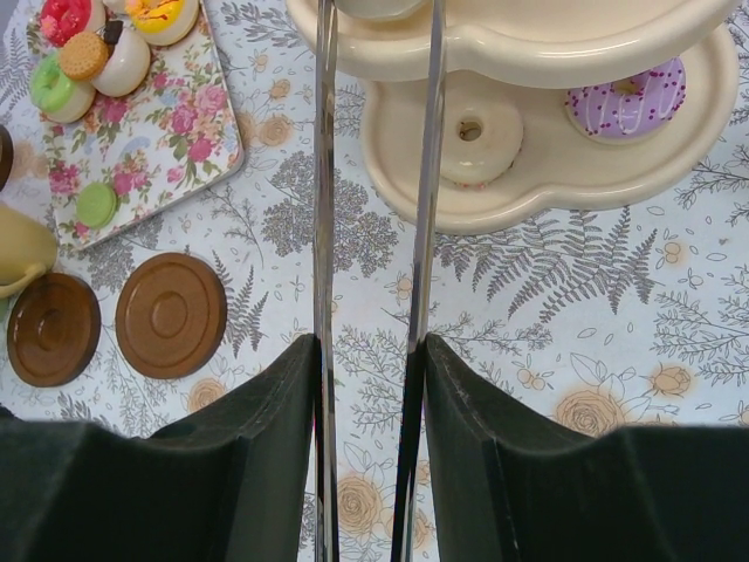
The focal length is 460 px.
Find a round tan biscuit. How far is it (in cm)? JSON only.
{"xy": [84, 55], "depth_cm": 42.0}
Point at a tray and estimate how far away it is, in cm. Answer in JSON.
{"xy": [162, 143], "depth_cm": 43.5}
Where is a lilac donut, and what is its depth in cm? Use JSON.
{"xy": [625, 110], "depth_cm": 28.0}
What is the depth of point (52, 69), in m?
0.45
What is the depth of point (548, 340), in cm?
30.8
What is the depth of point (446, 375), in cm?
10.7
